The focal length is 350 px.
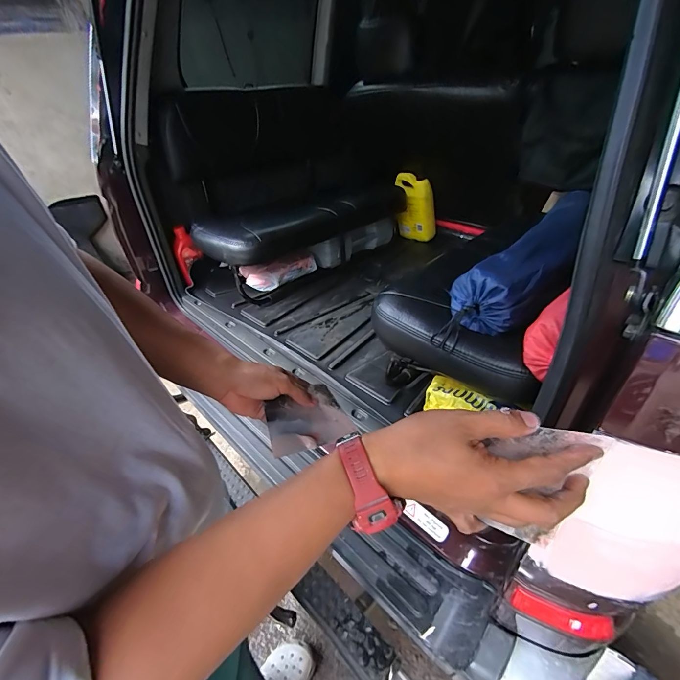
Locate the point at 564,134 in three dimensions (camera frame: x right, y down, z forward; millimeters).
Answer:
(553, -505, 854)

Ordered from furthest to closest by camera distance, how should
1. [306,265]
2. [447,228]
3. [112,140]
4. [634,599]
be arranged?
[447,228] > [306,265] > [112,140] > [634,599]

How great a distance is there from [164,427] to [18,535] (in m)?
0.148

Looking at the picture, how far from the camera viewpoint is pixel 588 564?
347mm

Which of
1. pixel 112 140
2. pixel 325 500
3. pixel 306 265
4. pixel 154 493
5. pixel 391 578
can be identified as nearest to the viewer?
pixel 325 500

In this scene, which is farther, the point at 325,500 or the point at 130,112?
the point at 130,112

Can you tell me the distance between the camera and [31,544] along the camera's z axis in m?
0.196

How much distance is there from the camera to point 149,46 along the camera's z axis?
910mm

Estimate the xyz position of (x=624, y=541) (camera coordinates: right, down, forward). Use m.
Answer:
(0.255, 0.181, 0.311)

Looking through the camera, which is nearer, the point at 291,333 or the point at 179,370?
the point at 179,370

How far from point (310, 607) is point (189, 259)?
1127mm

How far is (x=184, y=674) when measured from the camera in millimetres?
197

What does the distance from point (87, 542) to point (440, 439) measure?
0.853 feet

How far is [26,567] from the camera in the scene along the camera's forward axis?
0.191 m

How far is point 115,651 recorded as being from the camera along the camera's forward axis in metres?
0.197

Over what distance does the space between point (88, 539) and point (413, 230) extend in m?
1.544

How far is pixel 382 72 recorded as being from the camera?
122.6cm

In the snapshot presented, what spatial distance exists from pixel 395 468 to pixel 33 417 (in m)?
0.248

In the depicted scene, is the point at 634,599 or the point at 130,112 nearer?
the point at 634,599

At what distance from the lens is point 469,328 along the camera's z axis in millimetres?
594

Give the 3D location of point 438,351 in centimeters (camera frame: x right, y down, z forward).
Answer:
(17.1, 2.1, 60.1)

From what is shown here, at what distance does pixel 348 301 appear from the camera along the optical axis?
3.874 ft

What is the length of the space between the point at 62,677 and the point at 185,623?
0.191 ft
